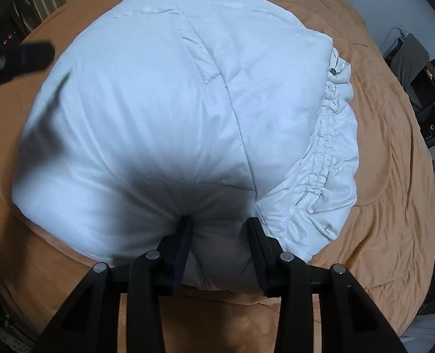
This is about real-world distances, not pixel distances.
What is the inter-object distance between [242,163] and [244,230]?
4.5cm

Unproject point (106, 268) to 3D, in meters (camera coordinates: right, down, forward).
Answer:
(-0.052, 0.043, 0.066)

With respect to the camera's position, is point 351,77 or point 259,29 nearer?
point 259,29

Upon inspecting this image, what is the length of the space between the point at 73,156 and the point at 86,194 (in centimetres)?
2.8

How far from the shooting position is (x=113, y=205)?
4.00 inches

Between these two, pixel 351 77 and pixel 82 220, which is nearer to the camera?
pixel 82 220

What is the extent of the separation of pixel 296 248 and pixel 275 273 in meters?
0.073

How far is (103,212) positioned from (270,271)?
104mm

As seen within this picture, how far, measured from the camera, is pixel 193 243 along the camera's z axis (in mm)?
115

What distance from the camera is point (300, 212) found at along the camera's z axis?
0.444ft

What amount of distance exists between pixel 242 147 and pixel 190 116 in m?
0.034

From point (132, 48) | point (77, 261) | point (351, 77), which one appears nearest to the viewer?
point (132, 48)

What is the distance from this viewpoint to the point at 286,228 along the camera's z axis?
13.0 cm

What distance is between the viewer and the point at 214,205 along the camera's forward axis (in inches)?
4.39

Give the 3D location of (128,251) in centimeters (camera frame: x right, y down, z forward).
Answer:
(-6.2, 5.2, 10.8)

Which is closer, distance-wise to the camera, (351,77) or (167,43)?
(167,43)

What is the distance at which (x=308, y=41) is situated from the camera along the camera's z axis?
0.104 m

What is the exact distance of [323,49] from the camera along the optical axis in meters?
0.108

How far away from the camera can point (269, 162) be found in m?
0.108

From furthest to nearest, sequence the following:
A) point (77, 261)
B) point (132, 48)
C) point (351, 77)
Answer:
point (351, 77) > point (77, 261) > point (132, 48)

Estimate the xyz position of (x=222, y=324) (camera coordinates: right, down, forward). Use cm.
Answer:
(0.5, 14.2, 13.1)

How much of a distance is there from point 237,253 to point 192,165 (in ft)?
0.216

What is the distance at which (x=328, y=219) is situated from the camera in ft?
0.443
